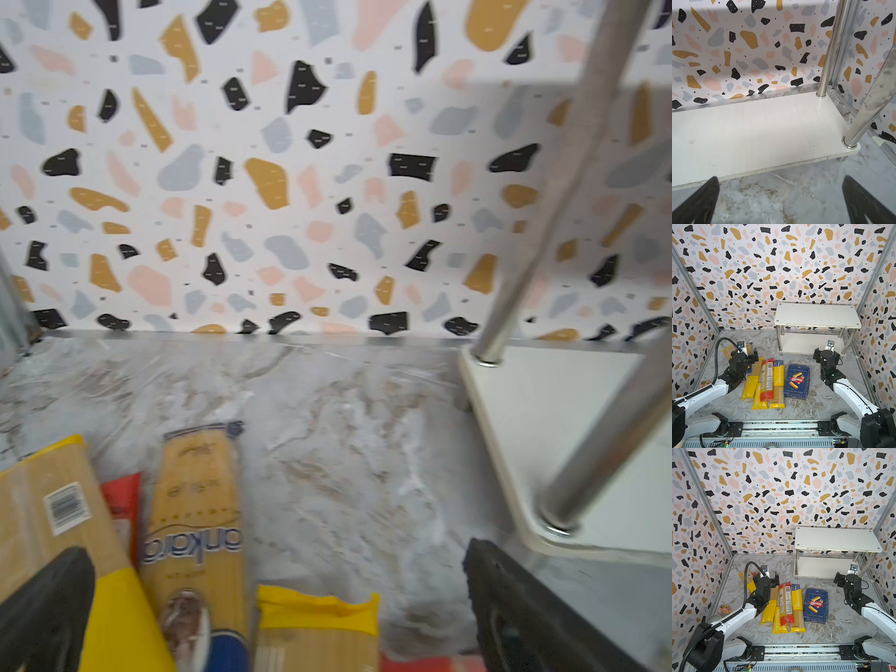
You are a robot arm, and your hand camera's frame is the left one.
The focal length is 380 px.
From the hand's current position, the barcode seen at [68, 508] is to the left.
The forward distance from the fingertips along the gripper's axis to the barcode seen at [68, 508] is 0.146m.
